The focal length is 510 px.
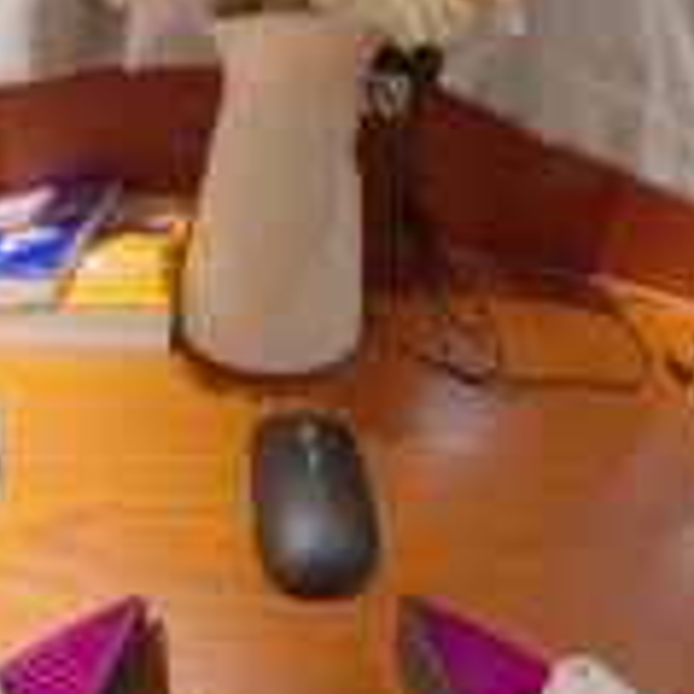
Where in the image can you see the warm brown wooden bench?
(574, 486)

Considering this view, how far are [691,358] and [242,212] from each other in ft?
1.70

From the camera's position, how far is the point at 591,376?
15.98 inches

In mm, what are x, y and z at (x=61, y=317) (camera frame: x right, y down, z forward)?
(-185, -23, 298)

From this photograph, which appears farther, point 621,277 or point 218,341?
point 621,277

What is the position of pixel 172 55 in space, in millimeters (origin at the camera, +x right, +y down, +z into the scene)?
(-118, -221, 317)

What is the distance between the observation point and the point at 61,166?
429 mm

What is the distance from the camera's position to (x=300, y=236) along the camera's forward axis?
28.7cm

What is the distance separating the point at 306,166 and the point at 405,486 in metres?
0.18

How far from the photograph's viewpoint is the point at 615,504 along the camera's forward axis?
287 millimetres

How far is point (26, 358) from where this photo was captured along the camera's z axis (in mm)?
298

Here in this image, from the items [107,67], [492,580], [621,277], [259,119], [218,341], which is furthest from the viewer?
[621,277]

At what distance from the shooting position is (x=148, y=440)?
26.4 cm

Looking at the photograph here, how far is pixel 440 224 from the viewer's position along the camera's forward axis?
1.764ft

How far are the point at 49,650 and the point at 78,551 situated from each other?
0.380ft

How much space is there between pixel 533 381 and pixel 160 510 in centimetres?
28.3

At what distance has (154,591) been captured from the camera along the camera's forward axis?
0.632 ft

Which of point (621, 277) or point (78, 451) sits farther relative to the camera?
point (621, 277)
